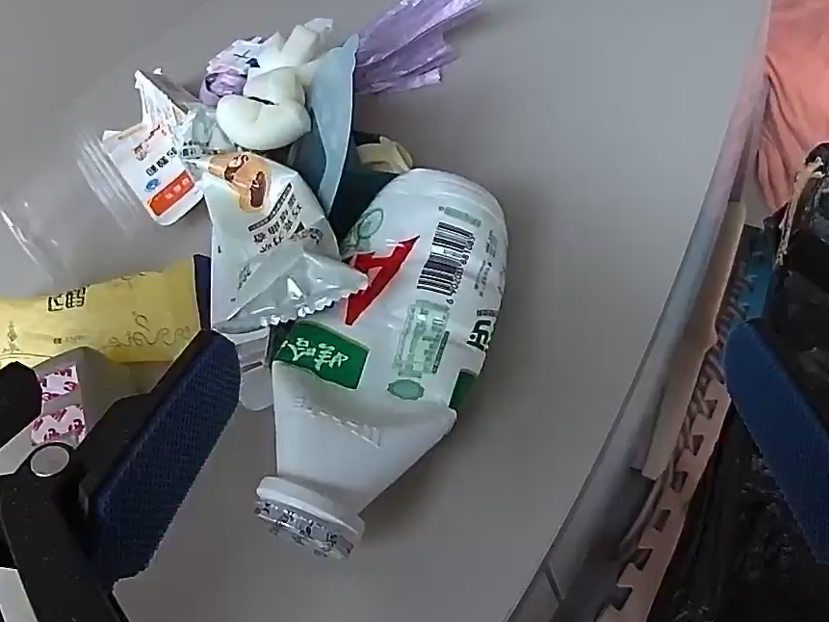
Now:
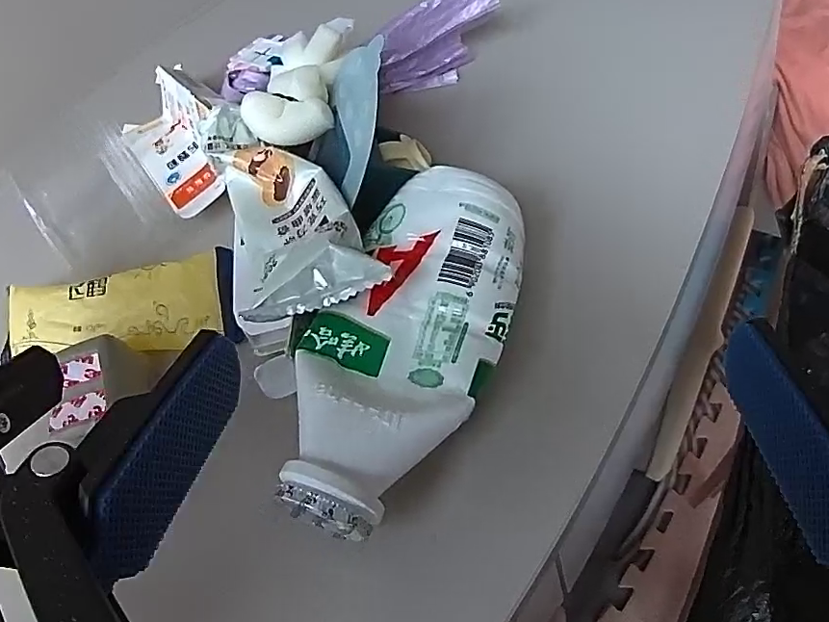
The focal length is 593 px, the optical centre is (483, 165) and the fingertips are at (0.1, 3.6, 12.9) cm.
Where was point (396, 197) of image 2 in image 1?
[374, 202]
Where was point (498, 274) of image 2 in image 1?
[480, 281]
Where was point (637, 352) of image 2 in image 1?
[628, 354]
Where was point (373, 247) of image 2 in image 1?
[350, 254]
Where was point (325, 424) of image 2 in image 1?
[303, 439]
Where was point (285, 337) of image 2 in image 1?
[262, 348]
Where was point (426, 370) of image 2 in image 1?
[405, 381]
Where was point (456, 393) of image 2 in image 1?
[437, 405]
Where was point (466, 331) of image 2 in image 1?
[447, 340]
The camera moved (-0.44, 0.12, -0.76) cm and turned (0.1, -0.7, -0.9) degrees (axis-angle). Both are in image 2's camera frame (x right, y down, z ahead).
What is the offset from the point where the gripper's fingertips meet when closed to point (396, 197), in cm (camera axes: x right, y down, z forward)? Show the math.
In image 1: (374, 202)
Lens distortion: small
Corrected for the turn = (374, 202) rotated by (-0.1, 0.7, 0.9) degrees = (381, 201)
Parallax in x = 381 - 396 = -15 px
Pixels from centre = 381 - 483 = -102 px
Depth = (focal length * move right - pixels from centre * move ahead) / parallax = (593 * (-0.44) - (-102) * (-0.76)) / (-15) = (-260.92 - 77.52) / (-15) = -338.44 / (-15) = 22.6 cm
Right of the camera = (x - centre x) * depth / focal length = (396 - 483) * 22.6 / 593 = -3.3 cm
Down from the camera = (y - centre y) * depth / focal length = (197 - 165) * 22.6 / 593 = 1.2 cm
From the fingertips = (right, down, depth) - fingertips = (-3.3, 1.2, 22.6) - (0.1, 3.6, 12.9) = (-3.4, -2.4, 9.7) cm
Is that point where the fingertips would close? no
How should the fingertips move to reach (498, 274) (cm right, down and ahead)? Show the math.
In image 1: (480, 281)
Lens distortion: small
Corrected for the turn = (480, 281) rotated by (-0.1, 0.7, 0.9) degrees = (485, 282)
Parallax in x = 485 - 498 = -13 px
Pixels from centre = 485 - 483 = 2 px
Depth = (focal length * move right - pixels from centre * move ahead) / parallax = (593 * (-0.44) - 2 * (-0.76)) / (-13) = (-260.92 - (-1.52)) / (-13) = -259.4 / (-13) = 20.0 cm
Right of the camera = (x - centre x) * depth / focal length = (498 - 483) * 20.0 / 593 = 0.5 cm
Down from the camera = (y - centre y) * depth / focal length = (274 - 165) * 20.0 / 593 = 3.7 cm
From the fingertips = (right, down, depth) - fingertips = (0.5, 3.7, 20.0) - (0.1, 3.6, 12.9) = (0.4, 0.1, 7.1) cm
Is that point where the fingertips would close? no
